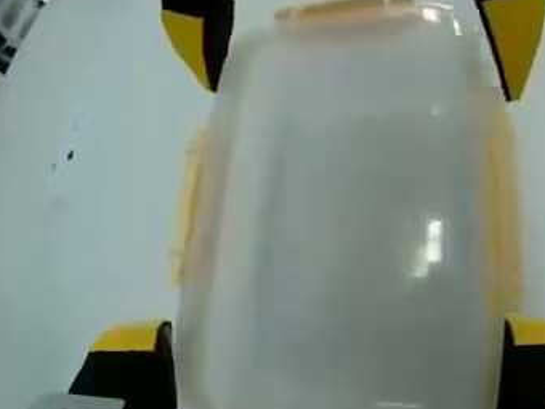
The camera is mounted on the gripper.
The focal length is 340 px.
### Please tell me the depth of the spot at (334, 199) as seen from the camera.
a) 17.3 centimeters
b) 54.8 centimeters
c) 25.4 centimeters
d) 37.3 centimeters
a) 17.3 centimeters

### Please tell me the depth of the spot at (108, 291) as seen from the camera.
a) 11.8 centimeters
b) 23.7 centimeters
b) 23.7 centimeters

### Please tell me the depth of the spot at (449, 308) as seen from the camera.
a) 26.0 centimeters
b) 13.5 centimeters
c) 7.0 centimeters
b) 13.5 centimeters

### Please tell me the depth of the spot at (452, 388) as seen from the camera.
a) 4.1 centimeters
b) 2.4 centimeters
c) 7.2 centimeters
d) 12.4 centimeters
d) 12.4 centimeters

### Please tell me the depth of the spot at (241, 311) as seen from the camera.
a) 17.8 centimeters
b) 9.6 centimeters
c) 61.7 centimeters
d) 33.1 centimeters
a) 17.8 centimeters

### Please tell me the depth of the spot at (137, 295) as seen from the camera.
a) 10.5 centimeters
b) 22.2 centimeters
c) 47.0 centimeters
b) 22.2 centimeters

